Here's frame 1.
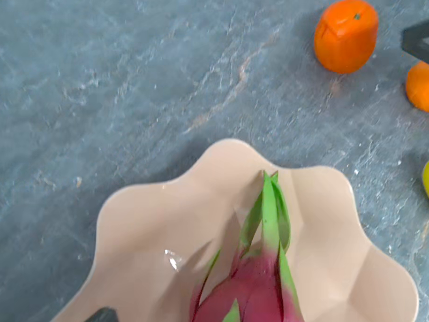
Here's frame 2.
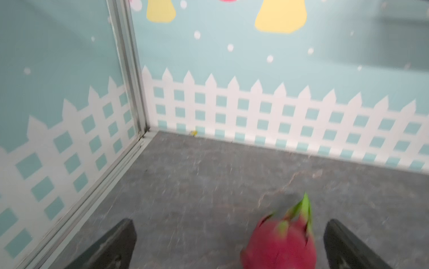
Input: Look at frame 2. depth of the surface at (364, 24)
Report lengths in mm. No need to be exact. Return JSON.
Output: {"answer_mm": 352}
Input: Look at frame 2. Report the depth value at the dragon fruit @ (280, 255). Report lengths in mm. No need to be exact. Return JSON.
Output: {"answer_mm": 221}
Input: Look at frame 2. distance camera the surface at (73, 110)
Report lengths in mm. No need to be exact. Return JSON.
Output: {"answer_mm": 386}
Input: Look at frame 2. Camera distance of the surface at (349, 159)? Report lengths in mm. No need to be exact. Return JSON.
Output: {"answer_mm": 514}
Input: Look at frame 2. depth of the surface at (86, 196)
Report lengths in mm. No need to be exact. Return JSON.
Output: {"answer_mm": 447}
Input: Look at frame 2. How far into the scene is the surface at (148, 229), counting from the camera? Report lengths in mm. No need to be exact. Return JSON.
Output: {"answer_mm": 337}
